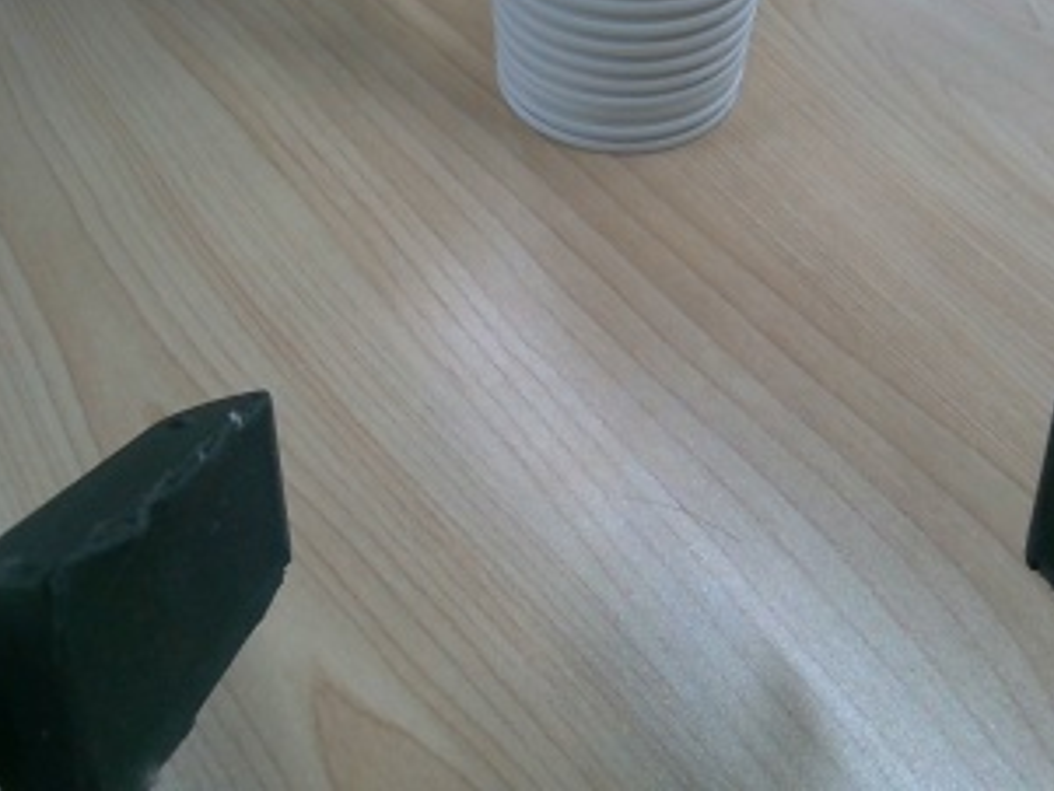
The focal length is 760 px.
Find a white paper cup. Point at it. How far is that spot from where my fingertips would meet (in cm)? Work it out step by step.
Where the fingertips would meet: at (646, 429), depth ~ 11.2 cm
White paper cup: at (621, 22), depth ~ 17.7 cm
Forward = object depth - fingertip depth = 17.7 - 11.2 = 6.5 cm
Right of the fingertips ~ 0.0 cm
Down from the fingertips ~ -9.0 cm
Distance = sqrt(forward**2 + right**2 + down**2) = sqrt(6.5**2 + 0.0**2 + (-9.0)**2) = 11.1 cm
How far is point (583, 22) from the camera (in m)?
0.178
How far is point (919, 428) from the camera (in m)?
0.169
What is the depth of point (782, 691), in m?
0.139
